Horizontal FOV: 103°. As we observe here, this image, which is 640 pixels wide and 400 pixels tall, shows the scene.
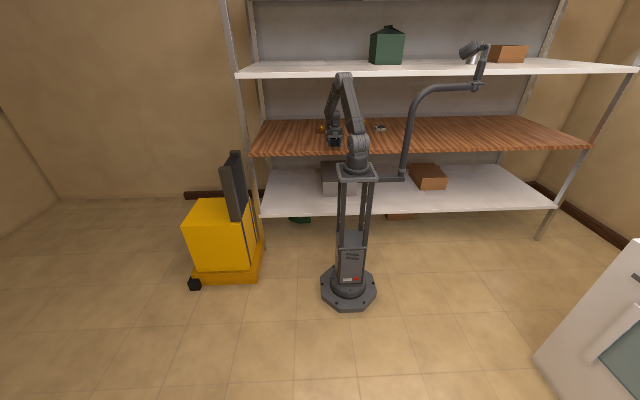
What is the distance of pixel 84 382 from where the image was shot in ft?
4.285

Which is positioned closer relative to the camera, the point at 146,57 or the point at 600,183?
the point at 146,57

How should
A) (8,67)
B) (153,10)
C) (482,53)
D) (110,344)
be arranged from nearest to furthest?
1. (482,53)
2. (110,344)
3. (153,10)
4. (8,67)

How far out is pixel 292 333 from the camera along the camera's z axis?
1.512 metres

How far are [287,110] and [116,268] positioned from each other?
184.6 centimetres

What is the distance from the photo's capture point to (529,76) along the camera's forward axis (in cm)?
217.8

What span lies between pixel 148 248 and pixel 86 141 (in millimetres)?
1299

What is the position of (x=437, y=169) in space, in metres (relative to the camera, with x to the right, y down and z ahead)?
(1.031, -0.268, 2.246)

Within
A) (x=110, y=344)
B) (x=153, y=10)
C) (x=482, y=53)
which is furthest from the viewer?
(x=153, y=10)

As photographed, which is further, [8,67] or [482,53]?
[8,67]

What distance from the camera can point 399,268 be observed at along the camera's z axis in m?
1.928

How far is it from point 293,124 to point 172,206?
1.573 m

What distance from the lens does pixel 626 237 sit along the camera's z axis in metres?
2.067

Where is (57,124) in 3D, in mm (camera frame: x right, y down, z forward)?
(-2419, -696, 2359)

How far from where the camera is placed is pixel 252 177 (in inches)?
68.32

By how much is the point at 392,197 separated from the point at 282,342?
131.9 centimetres

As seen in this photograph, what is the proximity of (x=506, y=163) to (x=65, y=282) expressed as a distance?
408.1 centimetres

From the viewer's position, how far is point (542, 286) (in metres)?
1.779

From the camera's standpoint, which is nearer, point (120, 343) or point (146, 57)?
point (120, 343)

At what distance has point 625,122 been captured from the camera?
6.729ft

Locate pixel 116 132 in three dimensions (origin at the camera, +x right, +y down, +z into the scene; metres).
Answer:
(-1.924, -0.638, 2.420)

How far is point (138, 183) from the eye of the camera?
8.909 feet

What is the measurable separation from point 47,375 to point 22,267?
3.757 ft
